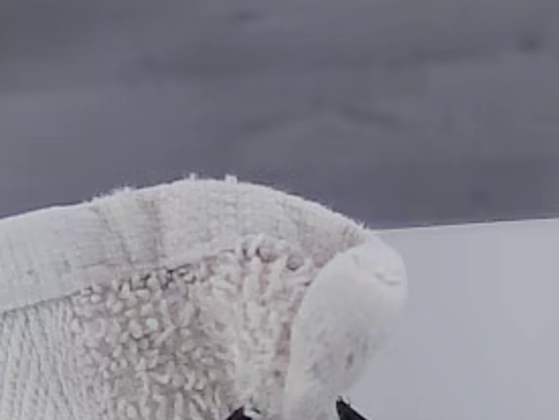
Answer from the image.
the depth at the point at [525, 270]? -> Around 25.4 cm
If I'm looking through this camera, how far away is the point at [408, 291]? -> Around 25.4 cm
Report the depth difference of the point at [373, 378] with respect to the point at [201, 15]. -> Around -29.3 cm
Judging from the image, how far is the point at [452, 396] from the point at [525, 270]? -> Around 3.5 cm
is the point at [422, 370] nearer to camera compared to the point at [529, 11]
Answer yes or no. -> Yes
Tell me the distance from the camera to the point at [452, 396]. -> Around 24.4 cm
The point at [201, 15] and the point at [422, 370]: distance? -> Around 32.9 cm
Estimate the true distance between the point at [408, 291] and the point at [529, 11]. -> Around 33.2 cm
